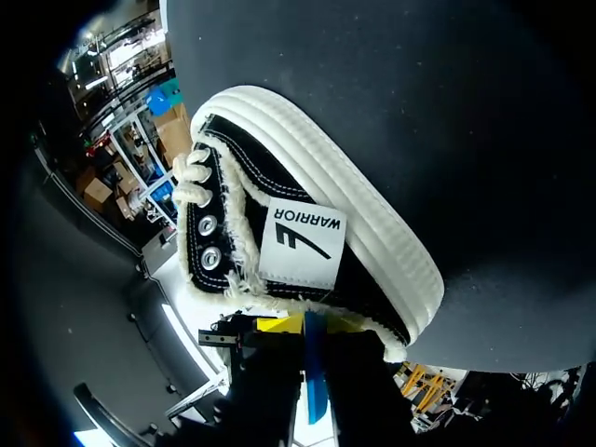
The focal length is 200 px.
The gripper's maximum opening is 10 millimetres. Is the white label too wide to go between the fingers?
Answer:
Yes
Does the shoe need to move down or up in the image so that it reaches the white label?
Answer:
Down
